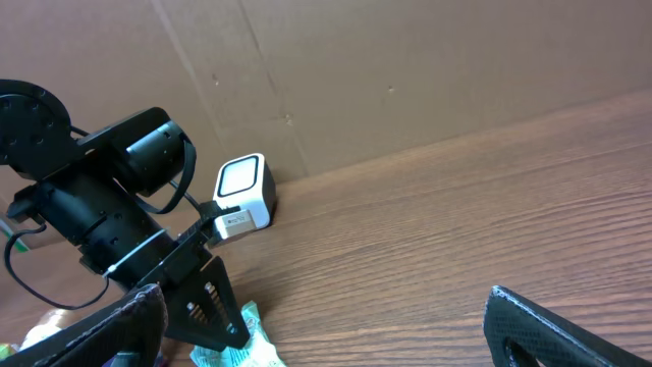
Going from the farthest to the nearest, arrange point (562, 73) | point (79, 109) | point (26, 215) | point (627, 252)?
point (79, 109)
point (562, 73)
point (627, 252)
point (26, 215)

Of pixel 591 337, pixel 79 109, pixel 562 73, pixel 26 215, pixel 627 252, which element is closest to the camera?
pixel 591 337

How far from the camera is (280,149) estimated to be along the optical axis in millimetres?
649

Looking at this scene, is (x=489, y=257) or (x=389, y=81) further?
(x=389, y=81)

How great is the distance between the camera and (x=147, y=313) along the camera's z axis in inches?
3.40

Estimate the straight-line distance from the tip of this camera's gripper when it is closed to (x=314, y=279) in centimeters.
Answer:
30.1

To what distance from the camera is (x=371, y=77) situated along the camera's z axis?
1.846ft

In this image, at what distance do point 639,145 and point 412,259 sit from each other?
0.317 metres

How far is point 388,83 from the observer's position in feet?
1.848

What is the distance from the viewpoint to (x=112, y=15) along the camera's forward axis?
0.571 m

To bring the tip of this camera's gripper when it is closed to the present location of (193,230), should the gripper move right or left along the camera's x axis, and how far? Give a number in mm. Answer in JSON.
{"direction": "left", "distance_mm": 114}

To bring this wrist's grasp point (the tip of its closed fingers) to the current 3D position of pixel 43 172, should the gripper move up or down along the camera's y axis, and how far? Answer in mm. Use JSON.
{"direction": "up", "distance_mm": 42}

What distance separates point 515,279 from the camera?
0.293 m

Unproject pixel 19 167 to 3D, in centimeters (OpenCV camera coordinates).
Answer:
(-21.2, -1.0, 22.9)

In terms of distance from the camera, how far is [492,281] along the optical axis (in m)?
0.300

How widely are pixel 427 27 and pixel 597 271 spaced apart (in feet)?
1.328

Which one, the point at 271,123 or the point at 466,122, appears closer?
the point at 466,122

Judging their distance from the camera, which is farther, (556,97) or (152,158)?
(556,97)

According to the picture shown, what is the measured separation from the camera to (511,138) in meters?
0.518

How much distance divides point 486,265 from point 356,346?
0.147m

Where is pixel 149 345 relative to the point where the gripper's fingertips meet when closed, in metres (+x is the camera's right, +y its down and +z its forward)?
(-0.046, 0.008, -0.008)

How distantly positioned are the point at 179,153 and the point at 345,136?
363 millimetres

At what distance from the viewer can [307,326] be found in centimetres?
32.8

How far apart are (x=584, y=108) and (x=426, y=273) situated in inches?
16.40

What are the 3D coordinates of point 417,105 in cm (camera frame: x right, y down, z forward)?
(16.4, -13.3, 57.4)

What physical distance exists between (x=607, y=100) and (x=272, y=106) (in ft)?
1.807

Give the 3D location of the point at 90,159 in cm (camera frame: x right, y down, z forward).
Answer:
(-19.1, -1.9, 26.9)
